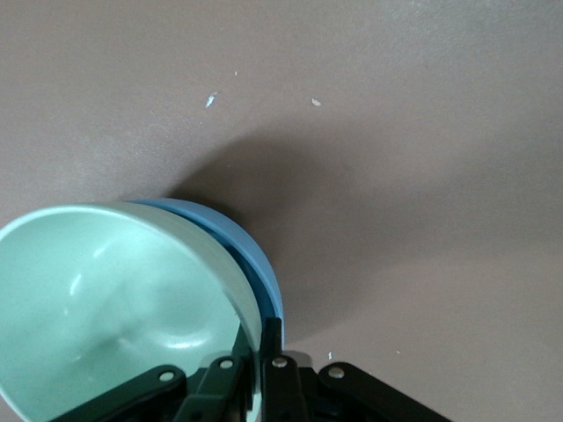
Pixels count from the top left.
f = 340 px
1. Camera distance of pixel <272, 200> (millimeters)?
202 mm
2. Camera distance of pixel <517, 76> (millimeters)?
160 mm
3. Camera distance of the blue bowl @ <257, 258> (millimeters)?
173 mm
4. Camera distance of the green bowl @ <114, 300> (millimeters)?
187 mm
